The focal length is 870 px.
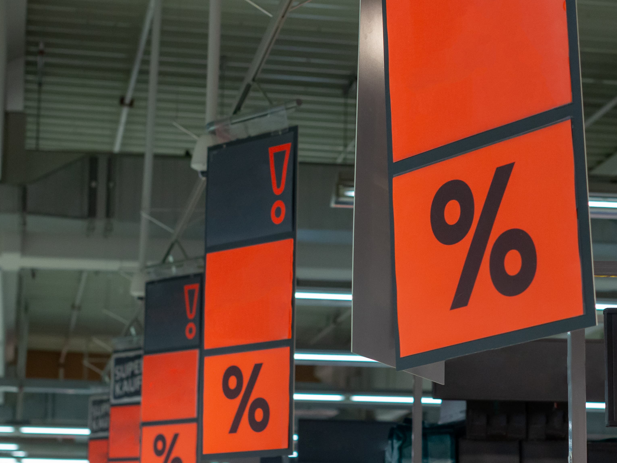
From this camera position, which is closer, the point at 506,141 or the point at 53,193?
the point at 506,141

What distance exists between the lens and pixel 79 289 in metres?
19.5

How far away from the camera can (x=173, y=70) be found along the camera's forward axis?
41.4 feet

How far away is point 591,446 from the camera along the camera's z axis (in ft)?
21.2

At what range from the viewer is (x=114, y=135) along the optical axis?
14.7 metres

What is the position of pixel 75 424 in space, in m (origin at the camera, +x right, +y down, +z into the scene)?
(-5.78, 4.79, 21.72)

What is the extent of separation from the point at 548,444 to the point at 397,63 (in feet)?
15.8

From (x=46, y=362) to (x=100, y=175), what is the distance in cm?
1463

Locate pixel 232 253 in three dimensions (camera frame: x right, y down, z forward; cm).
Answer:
(-48, 14, 551)

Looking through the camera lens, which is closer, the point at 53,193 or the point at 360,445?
the point at 360,445

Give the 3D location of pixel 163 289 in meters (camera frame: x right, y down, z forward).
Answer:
(-1.37, 0.55, 8.27)

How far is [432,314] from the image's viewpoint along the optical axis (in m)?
2.06

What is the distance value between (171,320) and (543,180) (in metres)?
6.48

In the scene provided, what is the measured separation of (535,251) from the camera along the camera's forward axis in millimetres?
1866

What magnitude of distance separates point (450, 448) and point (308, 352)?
233 centimetres

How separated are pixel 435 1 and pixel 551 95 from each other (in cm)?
51

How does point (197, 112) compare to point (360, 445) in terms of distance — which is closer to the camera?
point (360, 445)

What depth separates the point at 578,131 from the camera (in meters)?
1.83

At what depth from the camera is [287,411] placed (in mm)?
4896

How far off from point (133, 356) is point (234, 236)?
6818mm

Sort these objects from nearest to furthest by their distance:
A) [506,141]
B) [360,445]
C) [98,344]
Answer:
[506,141] < [360,445] < [98,344]

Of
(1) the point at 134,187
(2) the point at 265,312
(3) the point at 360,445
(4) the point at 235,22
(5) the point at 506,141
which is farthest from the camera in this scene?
(1) the point at 134,187

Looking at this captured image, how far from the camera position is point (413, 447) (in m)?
5.69
